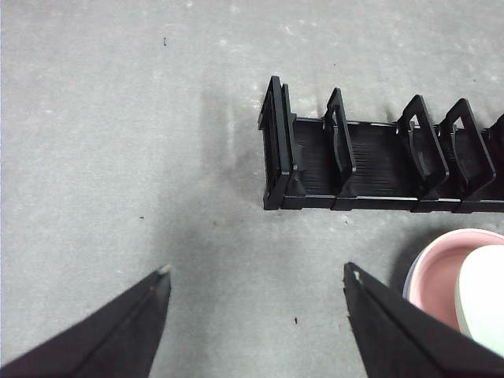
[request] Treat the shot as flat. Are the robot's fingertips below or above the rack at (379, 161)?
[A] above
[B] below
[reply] B
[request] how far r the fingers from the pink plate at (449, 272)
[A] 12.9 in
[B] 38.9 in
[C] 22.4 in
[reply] A
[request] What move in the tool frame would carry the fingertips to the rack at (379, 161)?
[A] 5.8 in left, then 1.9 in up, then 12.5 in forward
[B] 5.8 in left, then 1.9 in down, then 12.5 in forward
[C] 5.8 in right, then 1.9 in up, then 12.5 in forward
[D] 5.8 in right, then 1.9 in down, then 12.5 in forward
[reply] D
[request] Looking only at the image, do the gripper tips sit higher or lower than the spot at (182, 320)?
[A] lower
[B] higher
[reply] B
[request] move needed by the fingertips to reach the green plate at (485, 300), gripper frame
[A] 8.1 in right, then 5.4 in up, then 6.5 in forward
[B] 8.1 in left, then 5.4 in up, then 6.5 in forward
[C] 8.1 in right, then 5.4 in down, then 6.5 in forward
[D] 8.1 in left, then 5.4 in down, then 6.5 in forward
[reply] C
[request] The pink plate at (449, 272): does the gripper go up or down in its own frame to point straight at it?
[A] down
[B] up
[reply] A
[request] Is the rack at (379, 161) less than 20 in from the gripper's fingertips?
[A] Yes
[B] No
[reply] A
